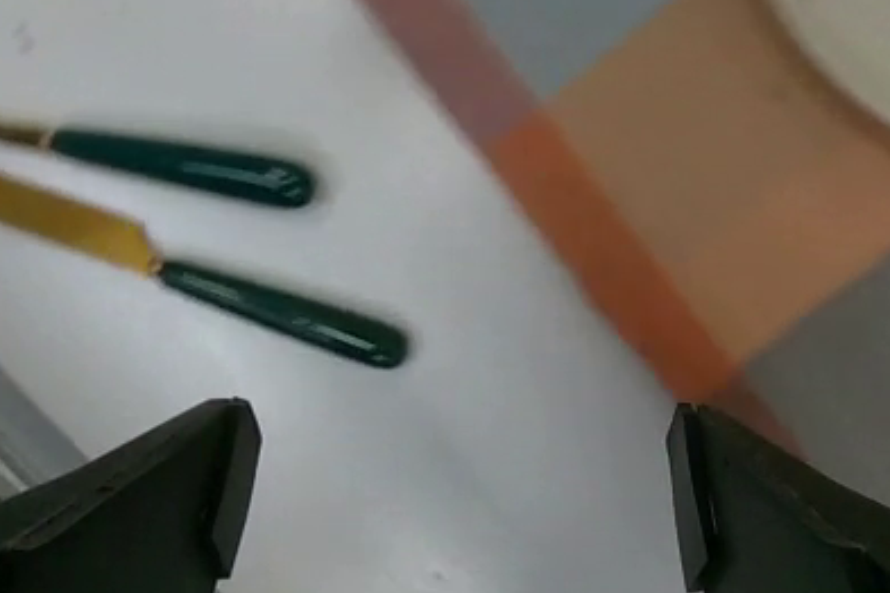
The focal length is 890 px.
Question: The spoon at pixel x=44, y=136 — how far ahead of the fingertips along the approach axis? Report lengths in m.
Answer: Looks like 0.137 m.

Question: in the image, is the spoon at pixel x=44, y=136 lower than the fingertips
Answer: No.

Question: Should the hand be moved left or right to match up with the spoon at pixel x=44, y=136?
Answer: Looks like left.

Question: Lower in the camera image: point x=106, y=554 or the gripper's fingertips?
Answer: Point x=106, y=554 is lower in the camera image.

